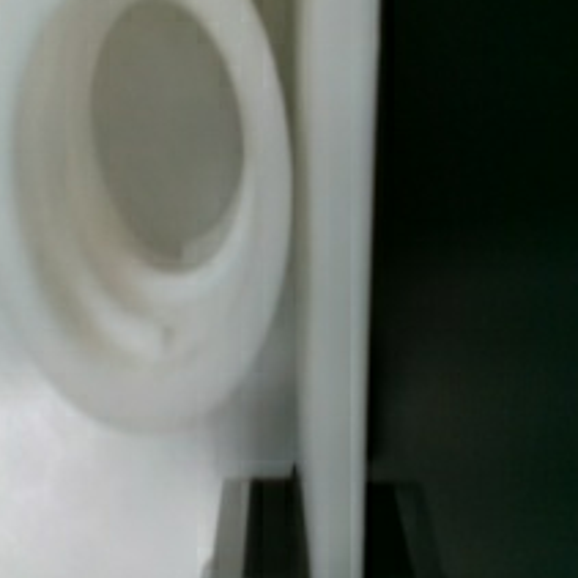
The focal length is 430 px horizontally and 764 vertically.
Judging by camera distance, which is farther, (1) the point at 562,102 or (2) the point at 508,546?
(2) the point at 508,546

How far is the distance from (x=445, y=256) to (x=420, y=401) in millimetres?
18

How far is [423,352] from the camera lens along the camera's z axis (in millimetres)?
88

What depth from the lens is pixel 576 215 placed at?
3.31 inches

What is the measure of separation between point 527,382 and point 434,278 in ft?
0.084

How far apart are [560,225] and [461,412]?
28 millimetres

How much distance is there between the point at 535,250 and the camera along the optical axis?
85 millimetres

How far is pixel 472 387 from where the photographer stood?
91mm

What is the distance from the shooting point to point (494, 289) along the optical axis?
0.283 ft

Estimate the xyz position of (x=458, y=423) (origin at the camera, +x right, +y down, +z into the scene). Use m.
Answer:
(0.036, 0.016, 0.093)

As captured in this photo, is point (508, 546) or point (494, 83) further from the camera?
point (508, 546)

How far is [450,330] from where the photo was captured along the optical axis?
88mm

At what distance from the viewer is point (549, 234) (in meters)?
0.085

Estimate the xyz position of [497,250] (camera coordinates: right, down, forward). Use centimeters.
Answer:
(4.1, -0.4, 8.5)

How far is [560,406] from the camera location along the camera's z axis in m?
0.093

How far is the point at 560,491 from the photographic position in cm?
9.8

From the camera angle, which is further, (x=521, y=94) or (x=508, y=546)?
(x=508, y=546)

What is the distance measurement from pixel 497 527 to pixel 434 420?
23 mm

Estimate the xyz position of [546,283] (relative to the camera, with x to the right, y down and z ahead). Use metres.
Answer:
(0.052, -0.001, 0.087)

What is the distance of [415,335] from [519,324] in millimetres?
21

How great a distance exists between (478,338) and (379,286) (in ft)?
0.071
